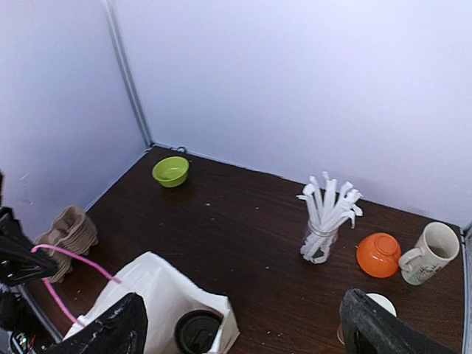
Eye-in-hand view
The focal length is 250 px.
[request] Turn the picture upside down. Is the black lid now to the left or right of the pink handle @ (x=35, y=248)?
A: left B: right
[reply] A: left
[request] In 'from the camera, the black lid is on the ___ of the pink handle', which option is correct, left or right?
A: right B: left
[reply] A: right
[request] If a function returns true when its first argument is farther from the camera, does `check(the black lid, the pink handle)` return true?
A: no B: yes
[reply] B: yes
[request] If an editor dragged the two together until they overlapped, respecting occlusion by depth, which of the pink handle or the black lid would stay fully visible?
A: the pink handle B: the black lid
[reply] A: the pink handle
